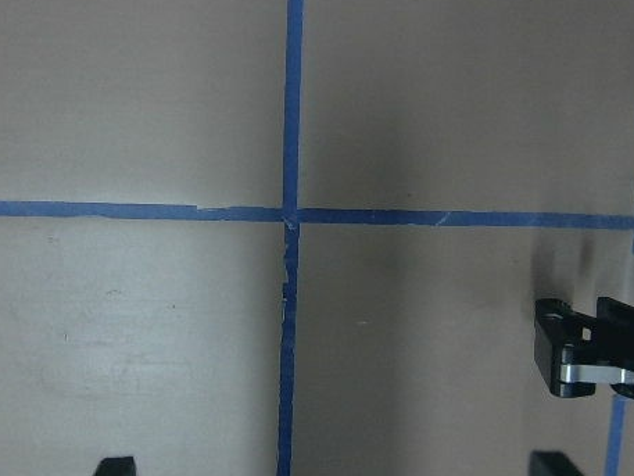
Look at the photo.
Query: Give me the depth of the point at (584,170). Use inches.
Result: 17.6
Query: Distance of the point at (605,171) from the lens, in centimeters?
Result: 44.8
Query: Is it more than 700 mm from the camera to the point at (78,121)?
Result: no
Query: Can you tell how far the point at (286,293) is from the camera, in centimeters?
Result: 44.1
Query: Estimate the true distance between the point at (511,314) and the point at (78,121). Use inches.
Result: 12.7
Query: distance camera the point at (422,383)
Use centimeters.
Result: 46.2
